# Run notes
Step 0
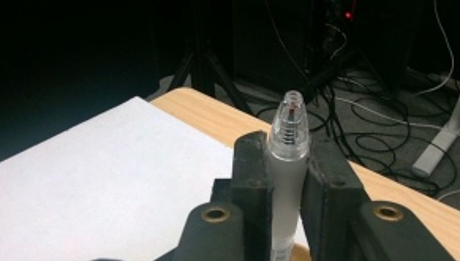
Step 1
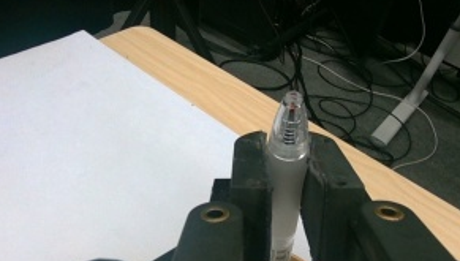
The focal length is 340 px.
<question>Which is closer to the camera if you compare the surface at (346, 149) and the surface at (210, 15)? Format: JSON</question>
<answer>{"estimate": "surface at (346, 149)"}</answer>
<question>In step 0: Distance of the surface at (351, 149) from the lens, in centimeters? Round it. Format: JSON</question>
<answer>{"estimate_cm": 146}</answer>
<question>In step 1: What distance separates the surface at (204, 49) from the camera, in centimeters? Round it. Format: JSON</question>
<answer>{"estimate_cm": 144}</answer>
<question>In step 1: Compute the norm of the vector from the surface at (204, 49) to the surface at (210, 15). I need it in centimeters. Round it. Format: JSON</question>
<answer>{"estimate_cm": 36}</answer>
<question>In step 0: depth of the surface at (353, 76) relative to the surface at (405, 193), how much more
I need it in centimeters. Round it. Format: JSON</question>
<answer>{"estimate_cm": 157}</answer>
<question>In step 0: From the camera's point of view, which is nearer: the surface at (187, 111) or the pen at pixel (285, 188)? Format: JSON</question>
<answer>{"estimate": "pen at pixel (285, 188)"}</answer>
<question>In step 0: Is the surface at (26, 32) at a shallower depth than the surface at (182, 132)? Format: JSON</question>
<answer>{"estimate": false}</answer>
